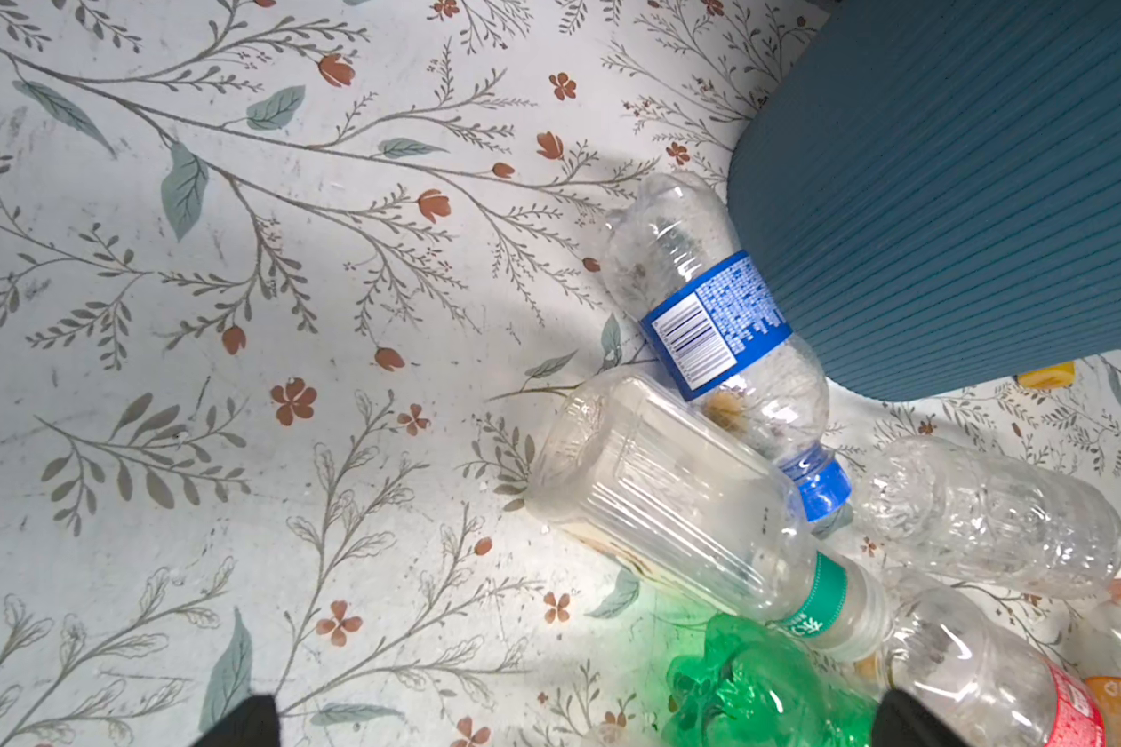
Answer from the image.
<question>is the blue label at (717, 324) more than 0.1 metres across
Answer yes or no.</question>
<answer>no</answer>
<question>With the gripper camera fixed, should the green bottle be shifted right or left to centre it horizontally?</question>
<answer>left</answer>
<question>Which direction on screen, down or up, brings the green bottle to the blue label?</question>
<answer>up</answer>
